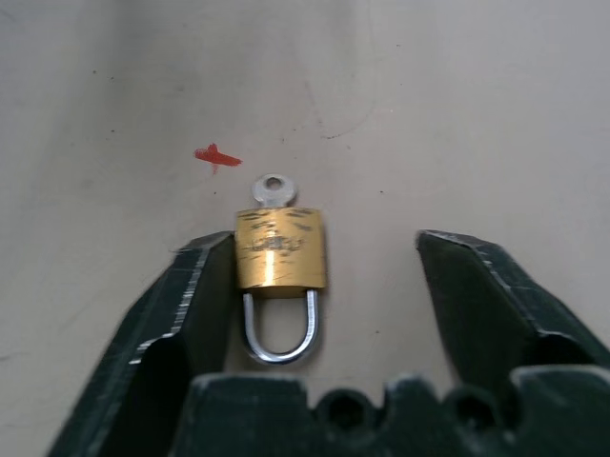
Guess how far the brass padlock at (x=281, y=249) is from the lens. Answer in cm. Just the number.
9.9
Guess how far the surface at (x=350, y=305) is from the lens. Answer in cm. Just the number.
9.8
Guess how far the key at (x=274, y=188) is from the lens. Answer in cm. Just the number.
11.8
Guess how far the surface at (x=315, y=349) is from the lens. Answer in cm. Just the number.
9.3
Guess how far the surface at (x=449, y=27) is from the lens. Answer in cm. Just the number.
15.1
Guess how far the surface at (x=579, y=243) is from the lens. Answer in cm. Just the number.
10.6
